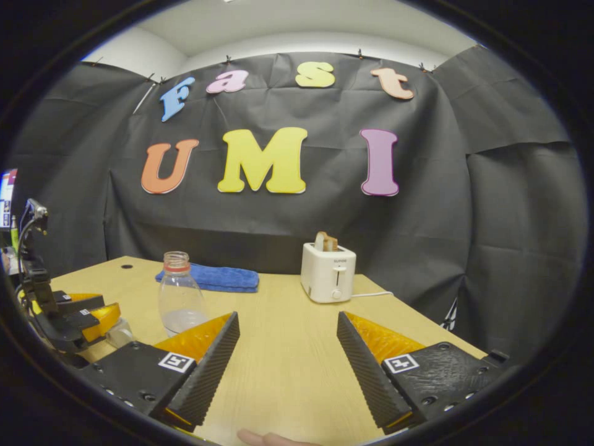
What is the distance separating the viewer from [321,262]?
1.577 feet

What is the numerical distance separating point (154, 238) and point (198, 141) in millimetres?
541

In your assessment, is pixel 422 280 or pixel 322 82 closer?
pixel 422 280

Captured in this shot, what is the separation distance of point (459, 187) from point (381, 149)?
1.156 feet

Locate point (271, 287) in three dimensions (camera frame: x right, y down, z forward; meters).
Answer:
(-0.078, 0.231, 0.592)

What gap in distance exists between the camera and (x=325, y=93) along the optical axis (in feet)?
2.285

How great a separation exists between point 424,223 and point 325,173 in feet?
1.340

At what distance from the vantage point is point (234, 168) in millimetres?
718

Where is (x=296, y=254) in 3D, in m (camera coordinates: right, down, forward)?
(-0.003, 0.128, 0.708)

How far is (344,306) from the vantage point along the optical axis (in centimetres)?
46.5

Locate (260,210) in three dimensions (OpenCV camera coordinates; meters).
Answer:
(-0.130, -0.052, 0.705)

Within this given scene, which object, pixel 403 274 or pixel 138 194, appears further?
pixel 138 194

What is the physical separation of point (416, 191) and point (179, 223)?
935mm

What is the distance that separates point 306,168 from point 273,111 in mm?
348

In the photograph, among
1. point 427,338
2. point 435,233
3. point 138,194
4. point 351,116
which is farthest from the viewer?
point 138,194

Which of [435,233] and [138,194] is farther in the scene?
[138,194]

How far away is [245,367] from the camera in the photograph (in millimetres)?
217

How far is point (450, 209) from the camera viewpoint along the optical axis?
1.875 ft

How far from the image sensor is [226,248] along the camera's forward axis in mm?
718

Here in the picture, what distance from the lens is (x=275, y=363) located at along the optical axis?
0.238m

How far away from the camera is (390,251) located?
65.2 cm

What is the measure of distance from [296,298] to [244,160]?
0.582m

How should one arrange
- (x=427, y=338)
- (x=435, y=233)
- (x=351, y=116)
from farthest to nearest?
1. (x=351, y=116)
2. (x=435, y=233)
3. (x=427, y=338)
